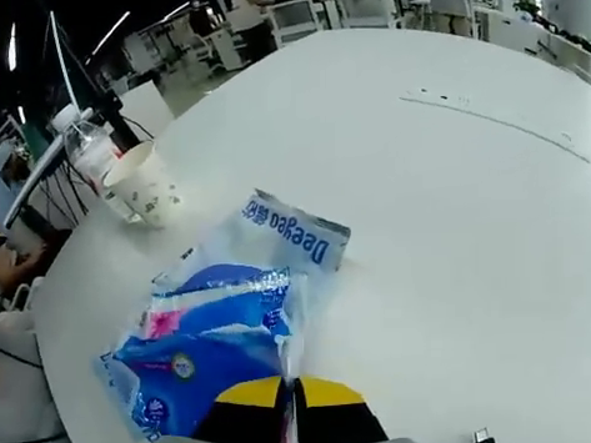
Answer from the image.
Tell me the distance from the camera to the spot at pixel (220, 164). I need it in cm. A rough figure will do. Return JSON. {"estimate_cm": 32}
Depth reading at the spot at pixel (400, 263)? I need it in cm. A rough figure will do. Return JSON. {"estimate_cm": 17}
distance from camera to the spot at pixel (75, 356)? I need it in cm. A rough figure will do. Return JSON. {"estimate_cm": 19}
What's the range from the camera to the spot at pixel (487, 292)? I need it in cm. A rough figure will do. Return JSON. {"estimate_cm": 14}
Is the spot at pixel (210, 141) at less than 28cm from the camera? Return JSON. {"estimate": false}
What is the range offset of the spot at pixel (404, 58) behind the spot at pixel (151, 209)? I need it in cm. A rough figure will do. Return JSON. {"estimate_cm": 19}
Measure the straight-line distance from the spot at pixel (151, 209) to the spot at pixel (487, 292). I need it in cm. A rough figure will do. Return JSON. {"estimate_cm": 30}
